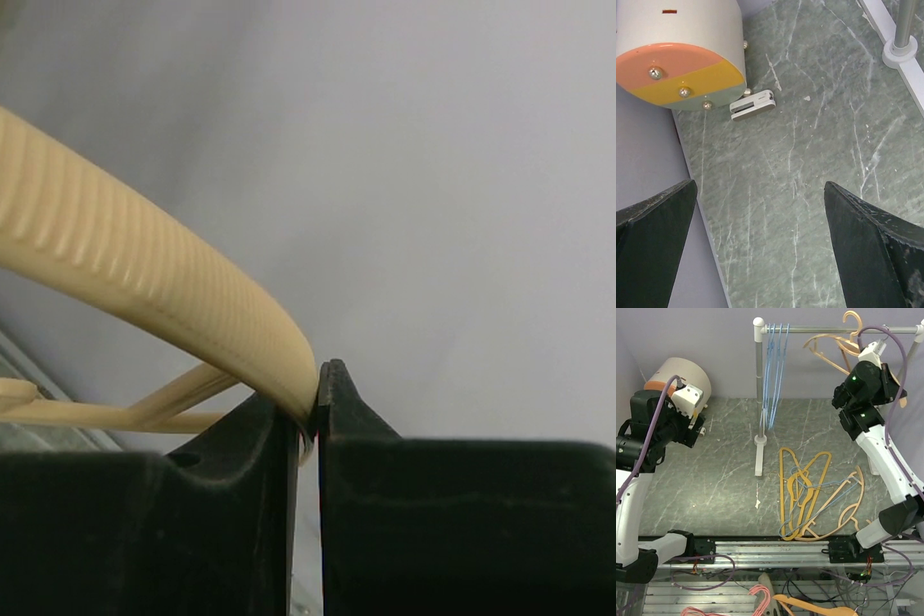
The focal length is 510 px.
**Question:** Could you tell me how far apart pixel (304, 270) and pixel (371, 269) really are in cm?
**Answer:** approx 5.8 centimetres

**Question:** What's the spatial distance between pixel (315, 143) and pixel (184, 278) in cm?
**Answer:** Somewhere around 32.3 centimetres.

**Question:** the depth at pixel (500, 331) in cm?
**Answer:** Close to 39.6 centimetres.

**Question:** Compare the depth of pixel (184, 278) and pixel (304, 270). Which is farther?
**Answer:** Pixel (304, 270) is the more distant one.

**Question:** Measure pixel (500, 331) to pixel (592, 272), straight line. Give it in cm.
**Answer:** ~8.1 centimetres

